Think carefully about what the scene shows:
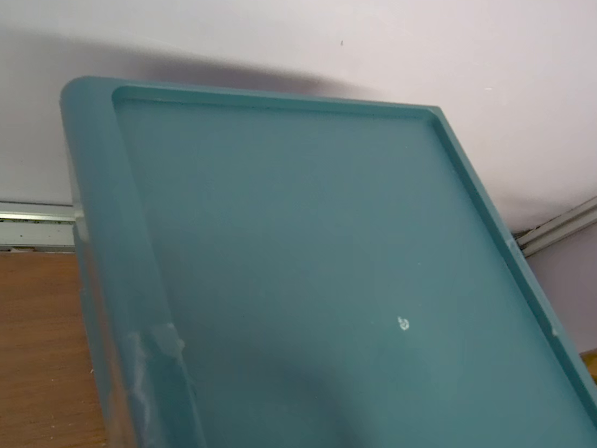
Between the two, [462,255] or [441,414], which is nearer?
[441,414]

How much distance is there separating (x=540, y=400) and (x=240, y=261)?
0.14 metres

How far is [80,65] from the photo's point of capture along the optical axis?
0.727ft

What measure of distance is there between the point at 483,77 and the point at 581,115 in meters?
0.16

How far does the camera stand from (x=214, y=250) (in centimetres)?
11.9

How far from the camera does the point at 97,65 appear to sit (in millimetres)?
224

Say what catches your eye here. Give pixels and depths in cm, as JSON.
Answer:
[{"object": "chest", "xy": [327, 252], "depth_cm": 14.2}]

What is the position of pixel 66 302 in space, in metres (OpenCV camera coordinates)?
(-0.187, 0.059, 0.281)

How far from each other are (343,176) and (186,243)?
80 millimetres

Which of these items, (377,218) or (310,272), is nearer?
(310,272)

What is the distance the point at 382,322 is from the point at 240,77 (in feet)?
0.62

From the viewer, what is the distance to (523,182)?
1.615ft

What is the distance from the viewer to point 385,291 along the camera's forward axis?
14.7 cm

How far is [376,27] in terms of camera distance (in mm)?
256

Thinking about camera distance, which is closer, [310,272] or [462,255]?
[310,272]

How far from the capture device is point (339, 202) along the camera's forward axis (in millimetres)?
157

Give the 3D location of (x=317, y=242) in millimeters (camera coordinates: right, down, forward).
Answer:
(7, 7, 142)

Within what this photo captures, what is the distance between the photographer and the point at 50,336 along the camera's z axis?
0.26m
